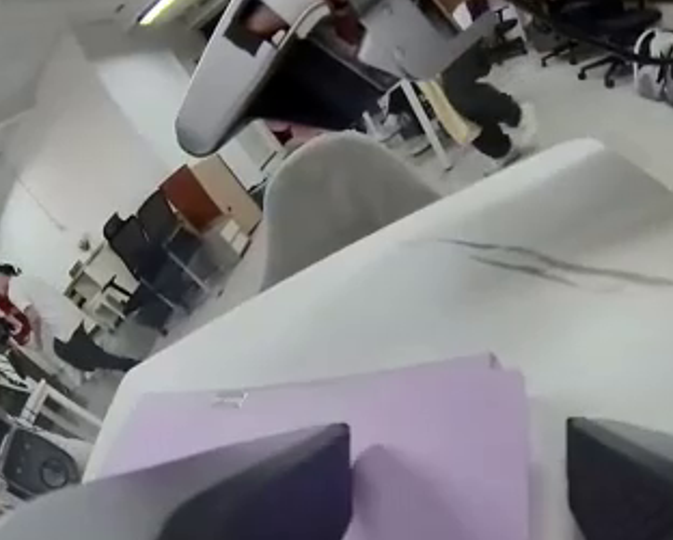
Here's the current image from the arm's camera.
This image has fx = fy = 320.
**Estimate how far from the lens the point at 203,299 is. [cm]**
320.6

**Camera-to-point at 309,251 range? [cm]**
69.2

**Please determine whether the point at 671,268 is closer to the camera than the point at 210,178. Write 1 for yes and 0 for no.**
1

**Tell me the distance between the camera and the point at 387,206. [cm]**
61.5

